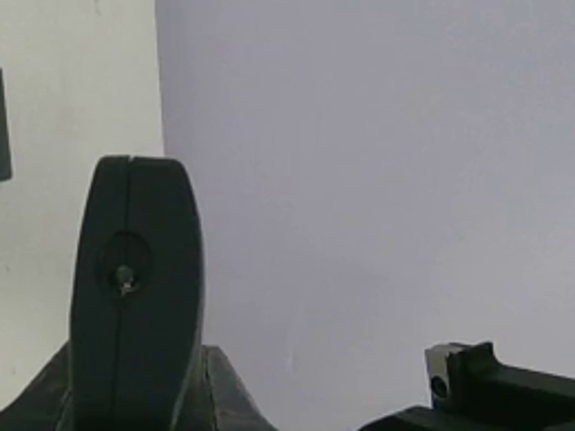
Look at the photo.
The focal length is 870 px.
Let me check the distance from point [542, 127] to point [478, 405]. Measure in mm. 603 millimeters
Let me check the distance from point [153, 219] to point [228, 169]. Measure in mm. 739 millimeters
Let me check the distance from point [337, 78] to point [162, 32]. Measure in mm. 172 millimeters
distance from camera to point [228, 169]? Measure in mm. 828 millimeters
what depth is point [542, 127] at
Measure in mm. 798 millimeters
